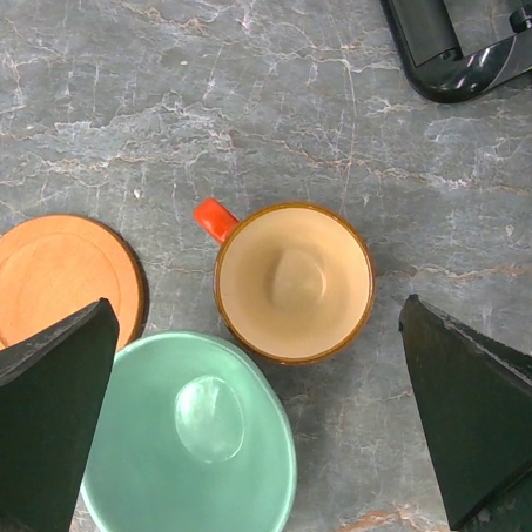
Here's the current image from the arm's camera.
Prompt: Give me the range from the camera to the teal cup at (190, 469). Roughly is fine. Say it as you would aloud.
Response: Two hundred forty-eight millimetres

Prompt: Give me the range from the camera to the brown cup at (295, 284). Roughly is fine. Say it as you would aloud.
Response: Two hundred four millimetres

Prompt: Exceeds 30 millimetres in width: the brown cup at (295, 284)? Answer yes or no.
Response: Yes

Prompt: How far is the brown cup at (295, 284) from the teal cup at (190, 469)? Roughly is fine. Say it as you would aloud.
Response: One hundred fourteen millimetres

